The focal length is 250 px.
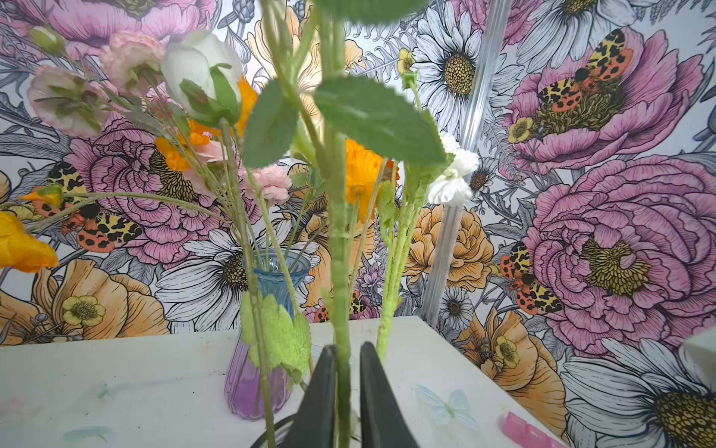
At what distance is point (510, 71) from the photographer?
679 millimetres

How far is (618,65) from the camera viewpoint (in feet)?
1.591

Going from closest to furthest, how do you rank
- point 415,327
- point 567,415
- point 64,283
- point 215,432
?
point 215,432
point 64,283
point 567,415
point 415,327

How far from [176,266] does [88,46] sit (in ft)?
1.236

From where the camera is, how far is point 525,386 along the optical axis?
57.3cm

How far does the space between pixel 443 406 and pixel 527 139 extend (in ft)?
1.952

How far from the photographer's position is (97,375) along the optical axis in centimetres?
39.3

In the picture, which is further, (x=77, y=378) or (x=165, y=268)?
(x=165, y=268)

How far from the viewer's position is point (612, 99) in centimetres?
48.8

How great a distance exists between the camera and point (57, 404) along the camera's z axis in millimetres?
341

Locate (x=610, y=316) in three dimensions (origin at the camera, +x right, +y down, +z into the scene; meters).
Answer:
(0.481, 0.173, 0.461)

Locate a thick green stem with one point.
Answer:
(340, 271)

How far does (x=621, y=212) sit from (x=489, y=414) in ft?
1.397

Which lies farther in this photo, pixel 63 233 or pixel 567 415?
pixel 567 415

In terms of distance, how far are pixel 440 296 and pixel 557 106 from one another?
0.561 m

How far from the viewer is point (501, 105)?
0.691 meters

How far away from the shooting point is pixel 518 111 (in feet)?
2.132

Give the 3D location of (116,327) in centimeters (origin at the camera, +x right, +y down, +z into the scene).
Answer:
(-45.5, 20.5, 49.1)
